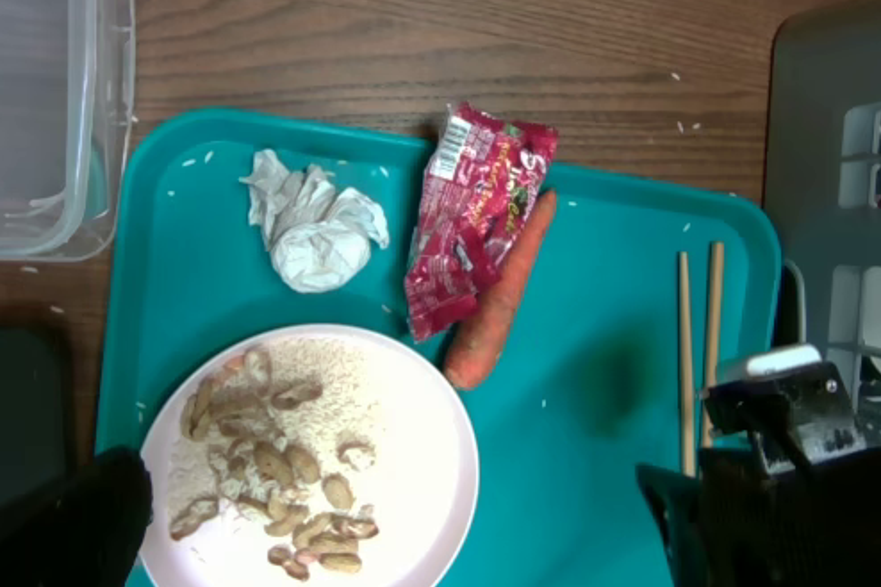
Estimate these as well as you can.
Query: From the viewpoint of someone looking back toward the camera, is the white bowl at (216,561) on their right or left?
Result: right
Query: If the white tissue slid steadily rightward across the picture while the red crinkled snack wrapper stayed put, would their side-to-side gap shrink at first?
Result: yes
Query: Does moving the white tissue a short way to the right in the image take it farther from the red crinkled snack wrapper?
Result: no
